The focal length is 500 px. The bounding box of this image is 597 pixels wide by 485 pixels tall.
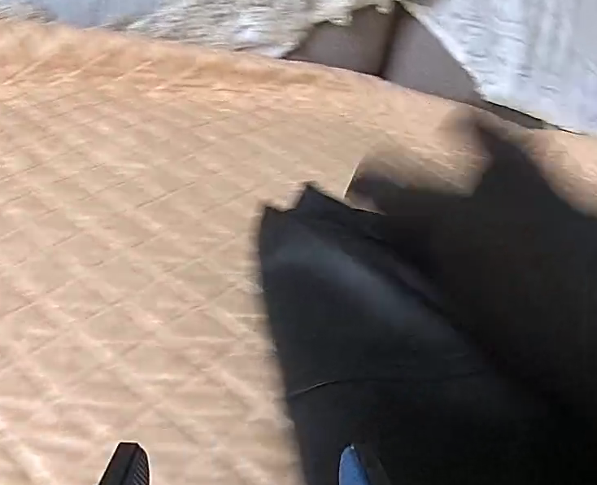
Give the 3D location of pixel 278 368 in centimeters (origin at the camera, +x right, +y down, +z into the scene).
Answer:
(-0.9, 5.9, 23.2)

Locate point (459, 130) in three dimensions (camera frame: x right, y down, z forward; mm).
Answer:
(193, -138, 571)

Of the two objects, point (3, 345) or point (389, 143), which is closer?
point (3, 345)

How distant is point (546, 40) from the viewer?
1.859 ft

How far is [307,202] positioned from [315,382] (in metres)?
0.135

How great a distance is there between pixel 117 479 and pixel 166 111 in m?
0.394

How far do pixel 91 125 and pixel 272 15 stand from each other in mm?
216

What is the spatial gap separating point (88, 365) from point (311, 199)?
16.7 cm

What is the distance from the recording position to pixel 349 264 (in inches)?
9.28

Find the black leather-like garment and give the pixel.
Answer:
[451,384]

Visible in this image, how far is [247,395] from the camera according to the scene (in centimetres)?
21.6

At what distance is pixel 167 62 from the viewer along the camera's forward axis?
1.505 feet

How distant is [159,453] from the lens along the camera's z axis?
0.587 feet

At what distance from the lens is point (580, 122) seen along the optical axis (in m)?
0.614

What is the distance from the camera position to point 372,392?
192 millimetres

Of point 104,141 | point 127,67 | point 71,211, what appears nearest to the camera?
point 71,211

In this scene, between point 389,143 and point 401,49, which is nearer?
point 389,143

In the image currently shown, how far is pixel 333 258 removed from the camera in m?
0.240
